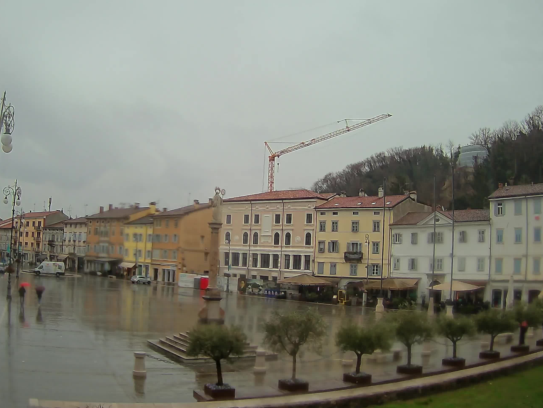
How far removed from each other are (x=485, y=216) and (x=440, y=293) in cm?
1052

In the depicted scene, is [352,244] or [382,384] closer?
[382,384]

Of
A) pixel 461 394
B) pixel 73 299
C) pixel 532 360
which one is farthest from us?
pixel 73 299

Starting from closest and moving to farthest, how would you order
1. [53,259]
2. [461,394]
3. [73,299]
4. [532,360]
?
[461,394]
[532,360]
[73,299]
[53,259]

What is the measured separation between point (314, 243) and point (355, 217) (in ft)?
18.7

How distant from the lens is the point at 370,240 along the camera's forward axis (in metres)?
53.3

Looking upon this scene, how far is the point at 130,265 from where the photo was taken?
166 feet

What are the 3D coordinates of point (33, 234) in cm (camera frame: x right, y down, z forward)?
(-2678, 341, 5640)

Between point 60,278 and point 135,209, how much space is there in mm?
18181

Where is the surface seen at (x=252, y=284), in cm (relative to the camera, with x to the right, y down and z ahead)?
(-212, 887, 5657)

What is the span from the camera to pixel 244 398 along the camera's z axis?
1348 cm

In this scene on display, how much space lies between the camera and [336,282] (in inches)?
2160

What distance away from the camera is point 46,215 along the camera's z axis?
50279mm

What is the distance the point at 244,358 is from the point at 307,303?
92.7 feet

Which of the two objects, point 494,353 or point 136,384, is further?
point 494,353

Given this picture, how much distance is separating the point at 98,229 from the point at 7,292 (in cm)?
1157

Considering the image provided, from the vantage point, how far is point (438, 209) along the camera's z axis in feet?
159

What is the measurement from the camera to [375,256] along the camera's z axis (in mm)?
52762

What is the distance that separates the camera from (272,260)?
60.4m

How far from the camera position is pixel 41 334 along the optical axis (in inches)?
890

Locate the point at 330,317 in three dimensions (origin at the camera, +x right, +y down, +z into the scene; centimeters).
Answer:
(405, 780, 3550)

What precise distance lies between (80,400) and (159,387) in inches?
108

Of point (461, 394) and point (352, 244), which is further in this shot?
point (352, 244)
